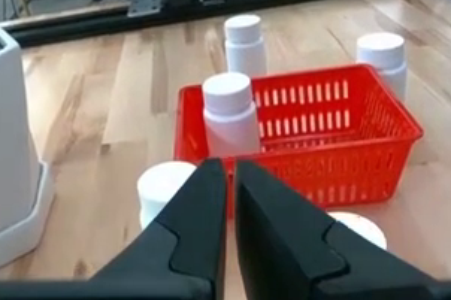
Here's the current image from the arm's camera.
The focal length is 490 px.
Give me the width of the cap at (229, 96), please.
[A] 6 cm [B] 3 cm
[B] 3 cm

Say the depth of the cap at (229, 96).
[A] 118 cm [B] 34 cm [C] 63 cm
[B] 34 cm

